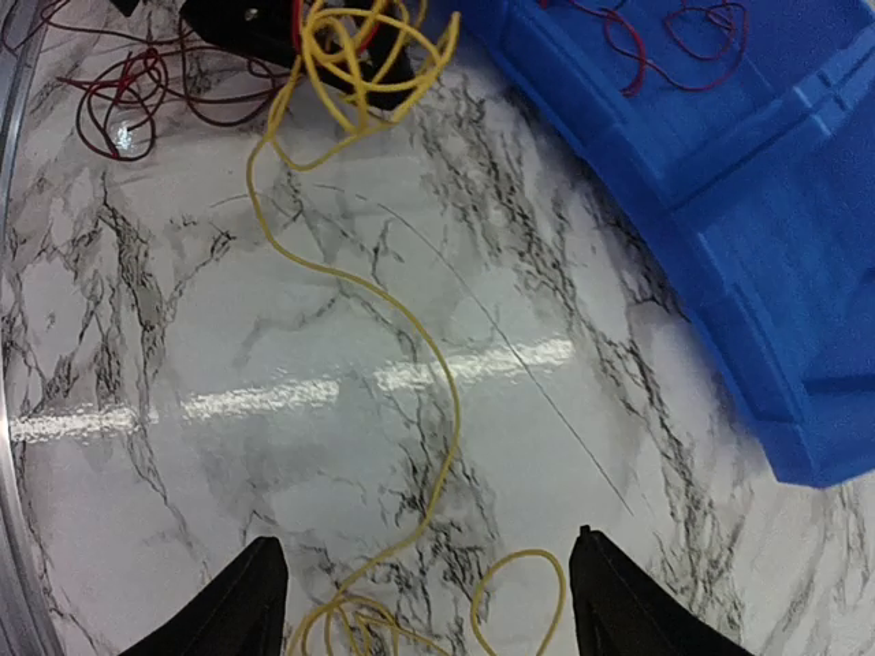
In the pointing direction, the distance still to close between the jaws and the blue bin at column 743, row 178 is 8.9 cm.
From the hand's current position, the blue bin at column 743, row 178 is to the right.
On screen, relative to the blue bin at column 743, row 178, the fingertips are lower.
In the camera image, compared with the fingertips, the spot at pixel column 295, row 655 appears lower.
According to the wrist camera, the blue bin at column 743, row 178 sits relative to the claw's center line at 7.4 cm up.
